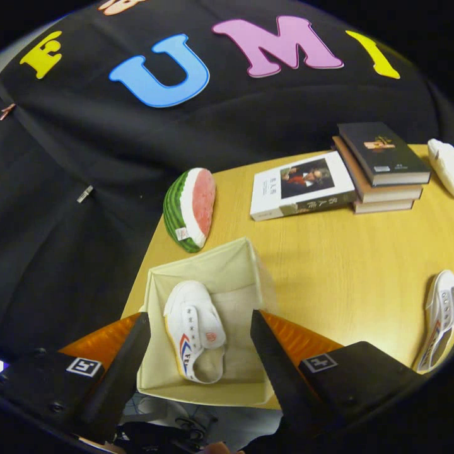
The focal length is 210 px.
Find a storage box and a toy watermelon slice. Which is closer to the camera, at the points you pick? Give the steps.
Storage box: at (226, 264), depth ≈ 34.0 cm
Toy watermelon slice: at (189, 209), depth ≈ 54.8 cm
Depths: 34.0 < 54.8
Closer to the camera: storage box
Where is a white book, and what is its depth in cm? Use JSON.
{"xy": [299, 186], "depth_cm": 46.1}
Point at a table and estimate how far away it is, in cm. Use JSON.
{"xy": [347, 270], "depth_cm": 33.8}
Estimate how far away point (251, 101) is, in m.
0.553
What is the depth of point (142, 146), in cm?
75.8
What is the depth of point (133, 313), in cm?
55.2
